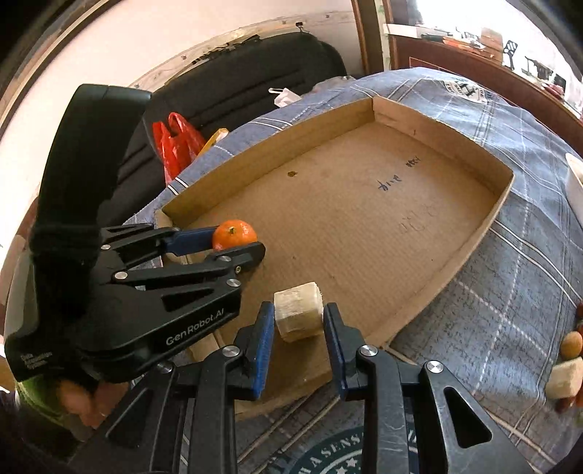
Q1. Please compare point (157,205) and point (381,181) and say which is nearer to the camera. Tell me briefly.
A1. Point (381,181).

Q2. Which is further off, point (236,119) or point (259,143)? Answer in a sentence.
A2. Point (236,119) is deeper.

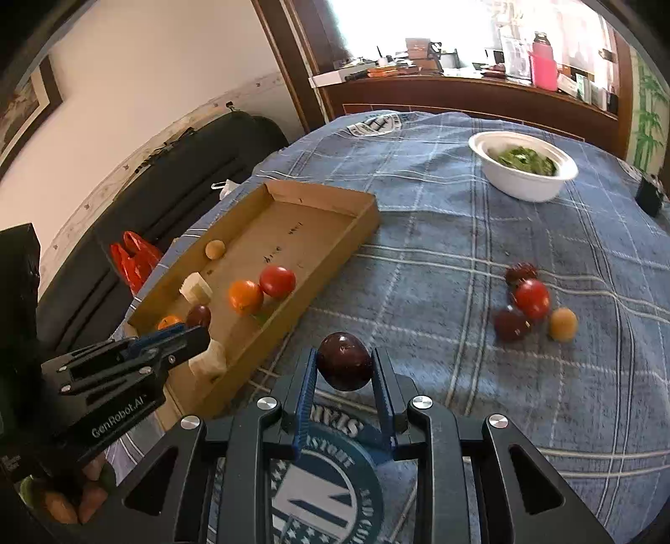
Q3. Please compare point (472,368) and point (237,271) and say which is nearer to the camera. Tell me briefly.
A3. Point (472,368).

Q4. Which is further off, point (510,409) or point (303,373)? Answer in a sentence.
A4. Point (510,409) is deeper.

